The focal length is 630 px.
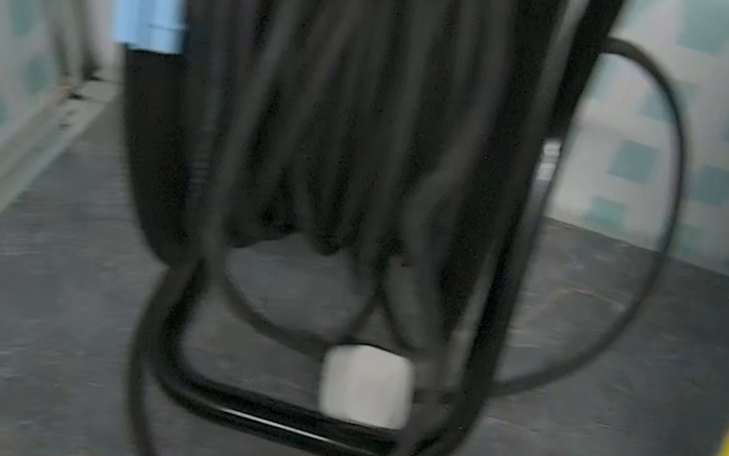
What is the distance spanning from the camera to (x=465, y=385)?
31.4 centimetres

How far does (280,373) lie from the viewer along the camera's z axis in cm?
35.9

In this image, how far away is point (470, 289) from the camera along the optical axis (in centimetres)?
23.9

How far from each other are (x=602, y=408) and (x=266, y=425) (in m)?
0.21

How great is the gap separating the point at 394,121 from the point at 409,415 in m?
0.17

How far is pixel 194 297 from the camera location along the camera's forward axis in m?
0.38

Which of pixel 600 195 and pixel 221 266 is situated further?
pixel 600 195

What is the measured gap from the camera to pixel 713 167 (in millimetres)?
497

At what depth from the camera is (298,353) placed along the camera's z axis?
1.191ft

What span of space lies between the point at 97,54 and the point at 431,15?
45.4cm

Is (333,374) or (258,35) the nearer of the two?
(258,35)

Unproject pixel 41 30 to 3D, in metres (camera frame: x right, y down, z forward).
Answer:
(-0.273, -0.152, 0.549)

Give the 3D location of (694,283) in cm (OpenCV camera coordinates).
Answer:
(24.5, 4.2, 48.1)

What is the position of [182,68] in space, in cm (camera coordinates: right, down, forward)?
(-6.3, -5.0, 22.7)

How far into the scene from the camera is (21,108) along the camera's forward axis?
0.54 m

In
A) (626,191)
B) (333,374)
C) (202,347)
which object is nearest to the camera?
(333,374)

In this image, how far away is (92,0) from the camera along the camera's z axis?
557 mm

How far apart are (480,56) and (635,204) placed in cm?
36.8

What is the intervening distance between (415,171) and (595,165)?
0.34m

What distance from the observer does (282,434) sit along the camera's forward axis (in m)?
0.32

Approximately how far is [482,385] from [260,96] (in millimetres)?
176

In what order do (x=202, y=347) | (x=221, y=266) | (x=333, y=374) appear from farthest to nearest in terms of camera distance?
(x=202, y=347) → (x=333, y=374) → (x=221, y=266)

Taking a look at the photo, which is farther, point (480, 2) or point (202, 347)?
point (202, 347)
